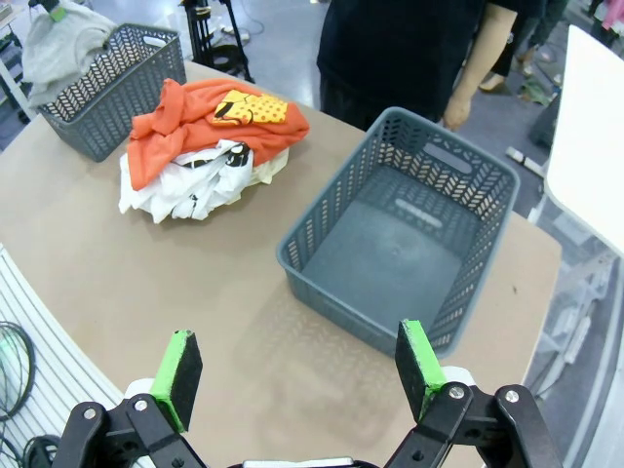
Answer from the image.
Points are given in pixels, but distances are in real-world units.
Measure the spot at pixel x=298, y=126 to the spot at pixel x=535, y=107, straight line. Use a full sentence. The spot at pixel x=298, y=126 and the spot at pixel x=535, y=107 sit about 227.7 centimetres from each other.
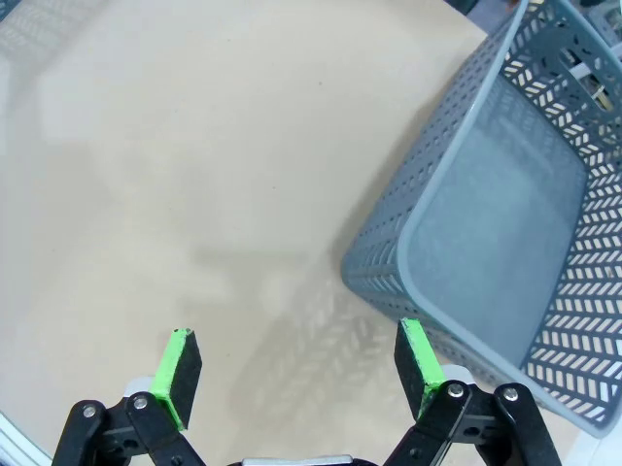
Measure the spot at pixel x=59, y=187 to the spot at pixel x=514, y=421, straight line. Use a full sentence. The spot at pixel x=59, y=187 and the spot at pixel x=514, y=421 sit about 30.2 centimetres from each other.
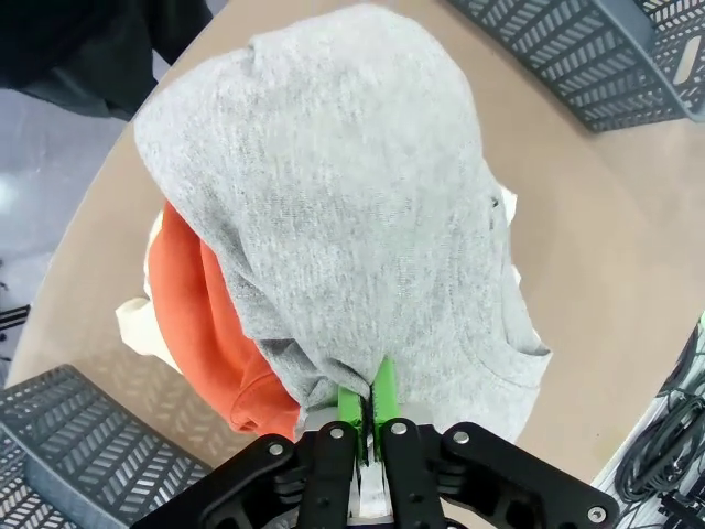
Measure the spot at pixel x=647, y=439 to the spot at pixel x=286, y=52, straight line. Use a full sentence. The spot at pixel x=647, y=439 and the spot at pixel x=286, y=52 sit about 75.6 centimetres from each other.
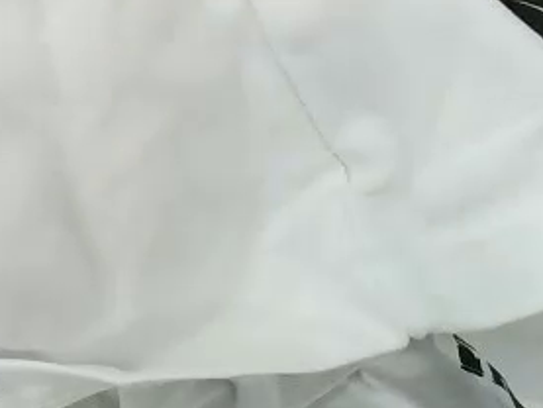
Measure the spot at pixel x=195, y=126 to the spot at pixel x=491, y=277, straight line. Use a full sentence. The spot at pixel x=195, y=126 and the spot at pixel x=491, y=277 sit about 5.4 centimetres from each other.
